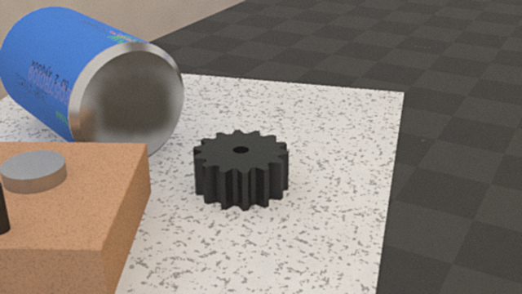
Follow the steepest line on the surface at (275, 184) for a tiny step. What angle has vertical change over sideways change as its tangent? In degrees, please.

approx. 90°

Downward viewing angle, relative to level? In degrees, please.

approx. 26°

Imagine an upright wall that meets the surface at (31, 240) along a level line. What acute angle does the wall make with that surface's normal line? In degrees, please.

approx. 0°

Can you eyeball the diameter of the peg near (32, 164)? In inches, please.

approx. 1.2 inches

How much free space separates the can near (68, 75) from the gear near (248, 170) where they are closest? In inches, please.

approx. 1.3 inches

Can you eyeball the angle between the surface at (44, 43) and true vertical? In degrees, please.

approx. 50°

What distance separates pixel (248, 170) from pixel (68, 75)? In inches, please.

approx. 4.4 inches

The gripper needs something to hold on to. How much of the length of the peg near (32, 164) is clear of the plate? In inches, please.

approx. 0.3 inches

